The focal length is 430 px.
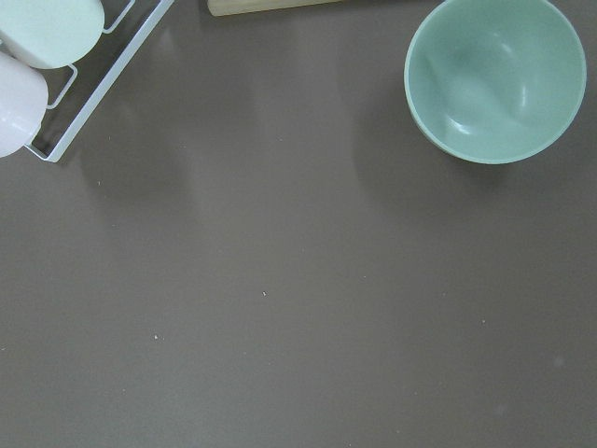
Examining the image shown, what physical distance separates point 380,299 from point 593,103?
252 millimetres

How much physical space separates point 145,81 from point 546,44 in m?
0.34

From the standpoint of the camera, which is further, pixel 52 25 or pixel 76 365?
pixel 76 365

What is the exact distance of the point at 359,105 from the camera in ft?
1.27

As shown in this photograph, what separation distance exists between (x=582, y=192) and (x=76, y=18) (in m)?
0.42

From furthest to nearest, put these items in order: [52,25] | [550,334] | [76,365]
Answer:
1. [76,365]
2. [550,334]
3. [52,25]

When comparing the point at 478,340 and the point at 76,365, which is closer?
the point at 478,340

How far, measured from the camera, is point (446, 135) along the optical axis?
0.37 meters

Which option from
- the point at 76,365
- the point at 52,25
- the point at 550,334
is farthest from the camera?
the point at 76,365

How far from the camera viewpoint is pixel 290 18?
39.2 cm

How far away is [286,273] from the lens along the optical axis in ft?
1.29

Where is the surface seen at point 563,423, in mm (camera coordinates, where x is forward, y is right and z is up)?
(376, 231, -171)

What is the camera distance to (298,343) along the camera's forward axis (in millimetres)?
393

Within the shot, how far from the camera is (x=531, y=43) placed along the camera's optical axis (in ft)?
1.14

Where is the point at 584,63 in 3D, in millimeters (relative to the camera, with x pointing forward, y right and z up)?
(319, 211, 121)

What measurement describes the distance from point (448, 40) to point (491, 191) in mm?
134

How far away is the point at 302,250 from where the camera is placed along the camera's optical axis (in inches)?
15.43

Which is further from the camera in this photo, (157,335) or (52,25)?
(157,335)

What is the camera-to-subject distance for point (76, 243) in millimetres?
408

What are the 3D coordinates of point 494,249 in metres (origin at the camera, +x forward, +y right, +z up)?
(0.380, 0.171, -0.020)

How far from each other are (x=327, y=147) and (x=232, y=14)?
149 mm

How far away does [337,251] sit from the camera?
39.0cm

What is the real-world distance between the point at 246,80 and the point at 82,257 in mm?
224
